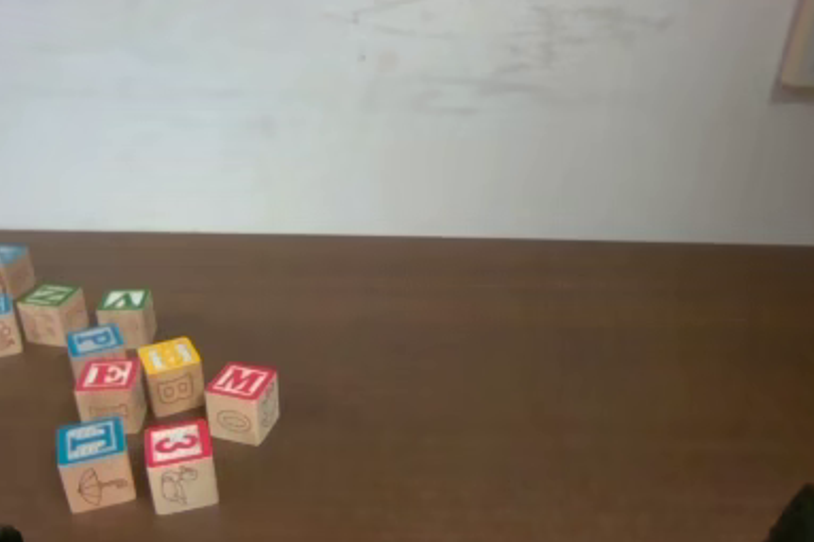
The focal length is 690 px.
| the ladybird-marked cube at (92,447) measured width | 0.03 m |
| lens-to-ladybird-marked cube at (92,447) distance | 0.33 m |
